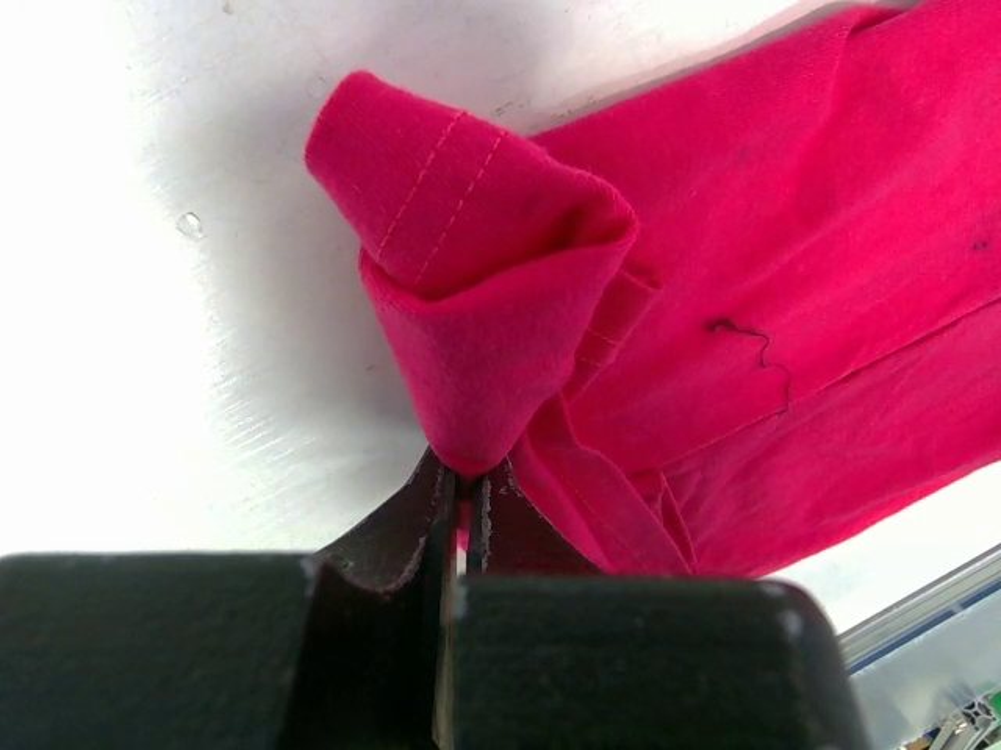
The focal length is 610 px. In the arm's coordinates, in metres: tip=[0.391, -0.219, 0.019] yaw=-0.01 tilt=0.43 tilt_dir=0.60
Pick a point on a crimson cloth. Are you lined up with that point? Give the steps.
Crimson cloth: pixel (707, 300)
Where the gripper would land: (466, 436)
Gap right in the image ≈ 0.061 m
Gap up in the image ≈ 0.030 m
Image right, in the arm's axes = (cos(yaw), sin(yaw)) = (cos(-0.01), sin(-0.01)) = (1.000, -0.010)
Image up, in the arm's axes = (-sin(yaw), cos(yaw)) = (0.010, 1.000)
Move = gap right × image right + gap up × image up = 0.061 × (1.000, -0.010) + 0.030 × (0.010, 1.000) = (0.061, 0.029) m
New position = tip + move = (0.391, -0.219) + (0.061, 0.029) = (0.452, -0.190) m
Distance to move = √(0.061² + 0.029²) = 0.068 m
Lined up (within 0.02 m)? 0.068 ≥ 0.02, so no
